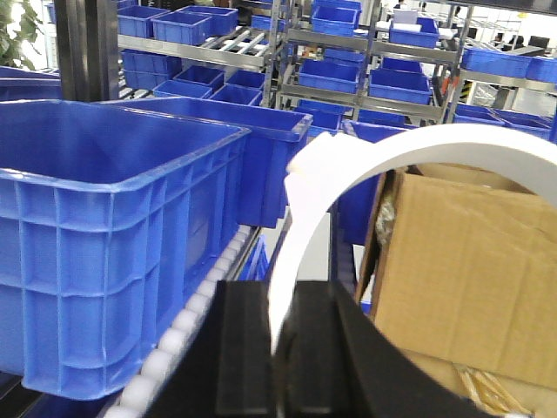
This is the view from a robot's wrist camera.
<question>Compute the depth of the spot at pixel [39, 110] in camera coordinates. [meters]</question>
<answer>Its depth is about 0.644 meters.</answer>
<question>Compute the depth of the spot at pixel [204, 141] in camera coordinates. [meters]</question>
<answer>Its depth is about 0.667 meters.</answer>
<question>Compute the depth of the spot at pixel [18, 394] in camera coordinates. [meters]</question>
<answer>Its depth is about 0.390 meters.</answer>
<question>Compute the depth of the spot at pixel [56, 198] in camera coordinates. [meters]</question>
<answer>Its depth is about 0.277 meters.</answer>
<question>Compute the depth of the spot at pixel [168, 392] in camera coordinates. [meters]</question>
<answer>Its depth is about 0.073 meters.</answer>
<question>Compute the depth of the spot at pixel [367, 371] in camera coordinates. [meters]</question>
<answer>Its depth is about 0.076 meters.</answer>
